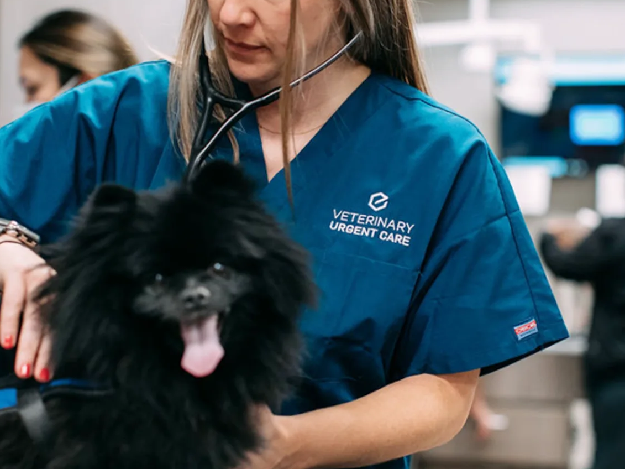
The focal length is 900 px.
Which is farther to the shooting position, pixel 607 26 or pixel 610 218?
pixel 607 26

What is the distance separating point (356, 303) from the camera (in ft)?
3.66

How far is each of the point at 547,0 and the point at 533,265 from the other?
20.7ft

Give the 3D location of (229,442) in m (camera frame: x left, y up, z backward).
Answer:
(0.09, -0.22, -0.95)

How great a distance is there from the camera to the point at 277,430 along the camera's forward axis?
98cm

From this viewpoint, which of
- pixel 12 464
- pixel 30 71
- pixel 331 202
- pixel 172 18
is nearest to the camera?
pixel 12 464

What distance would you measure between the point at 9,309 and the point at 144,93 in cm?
41

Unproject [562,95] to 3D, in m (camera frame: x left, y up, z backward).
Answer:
(-1.92, 1.07, -6.91)

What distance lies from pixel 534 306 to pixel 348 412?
300 mm

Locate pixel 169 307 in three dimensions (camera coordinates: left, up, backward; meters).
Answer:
(0.14, -0.07, -0.87)

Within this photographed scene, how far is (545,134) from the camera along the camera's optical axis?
6.87 metres

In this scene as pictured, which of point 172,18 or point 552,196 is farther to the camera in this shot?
point 552,196

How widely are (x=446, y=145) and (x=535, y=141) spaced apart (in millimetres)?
5925

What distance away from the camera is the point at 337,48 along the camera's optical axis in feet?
4.08

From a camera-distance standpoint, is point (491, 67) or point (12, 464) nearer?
point (12, 464)

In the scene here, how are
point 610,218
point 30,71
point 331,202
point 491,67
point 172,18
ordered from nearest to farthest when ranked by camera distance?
point 331,202, point 30,71, point 172,18, point 610,218, point 491,67

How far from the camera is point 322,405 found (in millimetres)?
1131

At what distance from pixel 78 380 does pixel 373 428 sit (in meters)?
0.34

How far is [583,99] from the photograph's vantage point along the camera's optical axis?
270 inches

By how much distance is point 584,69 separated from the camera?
6.97m

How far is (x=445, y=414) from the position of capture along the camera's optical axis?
1135mm

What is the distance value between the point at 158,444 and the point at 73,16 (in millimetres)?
1687

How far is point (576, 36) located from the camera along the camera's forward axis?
276 inches
